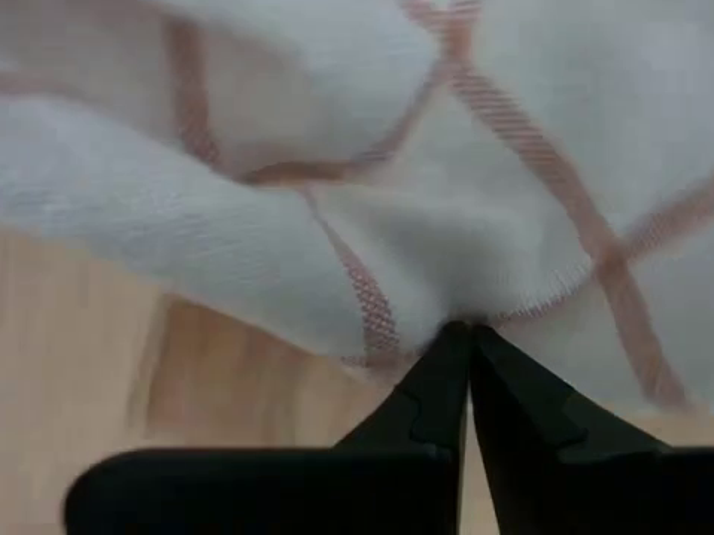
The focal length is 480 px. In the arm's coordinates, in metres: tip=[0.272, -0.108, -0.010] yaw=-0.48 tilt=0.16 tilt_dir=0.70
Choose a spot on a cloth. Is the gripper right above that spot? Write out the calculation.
Cloth: at (453, 264)
Spot straight below the gripper: (470, 351)
Error right in the picture ≈ -0.004 m
Error up in the picture ≈ 0.021 m
Picture right, in the arm's axes = (cos(yaw), sin(yaw)) = (cos(-0.48), sin(-0.48)) = (0.887, -0.462)
Picture up, in the arm's axes = (-sin(yaw), cos(yaw)) = (0.462, 0.887)
Move = error right * picture right + error up * picture up = -0.004 * (0.887, -0.462) + 0.021 * (0.462, 0.887) = (0.006, 0.020) m
Goal = tip + move = (0.272, -0.108) + (0.006, 0.020) = (0.278, -0.088) m
Length of the move = sqrt(0.006^2 + 0.020^2) = 0.021 m
Lined up (within 0.02 m)? 0.021 >= 0.02, so no
